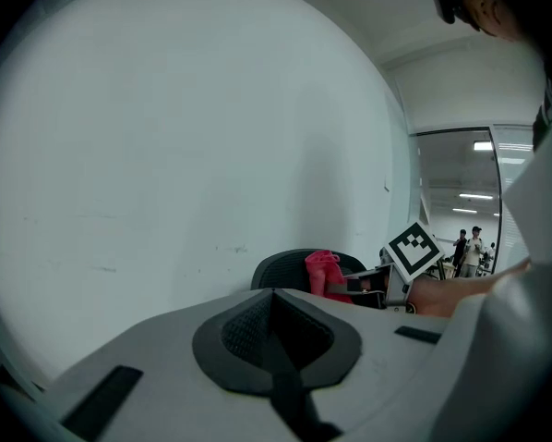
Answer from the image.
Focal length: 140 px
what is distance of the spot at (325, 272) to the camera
22.9 centimetres
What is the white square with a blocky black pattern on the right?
It is a printed visual marker, like an AR tag.
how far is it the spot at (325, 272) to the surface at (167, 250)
29.4 centimetres
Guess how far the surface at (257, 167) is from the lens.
29.6 centimetres
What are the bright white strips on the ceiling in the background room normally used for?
Lighting the room
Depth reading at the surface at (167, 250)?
22.0 centimetres
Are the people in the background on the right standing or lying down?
They are standing.
